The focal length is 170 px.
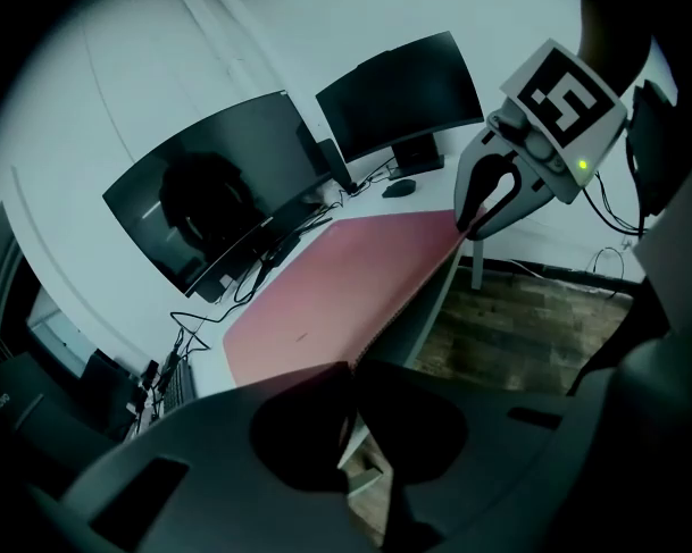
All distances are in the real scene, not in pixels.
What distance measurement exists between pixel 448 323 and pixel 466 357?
215 millimetres

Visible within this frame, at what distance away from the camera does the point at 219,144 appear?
0.34m

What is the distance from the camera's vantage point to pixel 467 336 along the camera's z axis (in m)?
0.73

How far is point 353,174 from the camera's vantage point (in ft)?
3.01

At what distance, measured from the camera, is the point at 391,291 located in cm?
20.1

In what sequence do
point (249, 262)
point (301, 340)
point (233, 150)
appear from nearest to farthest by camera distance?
1. point (301, 340)
2. point (233, 150)
3. point (249, 262)

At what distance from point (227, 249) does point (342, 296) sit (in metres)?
0.38

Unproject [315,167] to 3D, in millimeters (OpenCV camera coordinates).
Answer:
(-109, -385, 543)

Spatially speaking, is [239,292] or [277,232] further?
[277,232]

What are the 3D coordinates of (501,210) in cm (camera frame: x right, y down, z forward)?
(15.0, -6.5, 12.5)

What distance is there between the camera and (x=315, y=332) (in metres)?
0.22

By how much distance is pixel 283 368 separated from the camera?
0.659 ft

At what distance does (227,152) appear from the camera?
360 mm

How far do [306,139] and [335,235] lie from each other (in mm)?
393

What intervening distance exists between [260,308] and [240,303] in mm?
114

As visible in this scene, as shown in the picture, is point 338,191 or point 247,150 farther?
point 338,191

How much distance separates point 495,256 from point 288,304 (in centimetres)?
116.6

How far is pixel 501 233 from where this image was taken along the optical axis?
0.75m

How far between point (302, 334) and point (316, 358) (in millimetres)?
55

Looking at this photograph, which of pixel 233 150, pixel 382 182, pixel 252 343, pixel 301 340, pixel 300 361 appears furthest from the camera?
pixel 382 182

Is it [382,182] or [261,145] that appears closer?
[261,145]

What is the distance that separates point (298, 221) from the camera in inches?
25.22

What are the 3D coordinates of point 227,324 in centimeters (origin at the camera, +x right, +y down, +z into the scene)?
(-29.8, 11.8, 37.5)
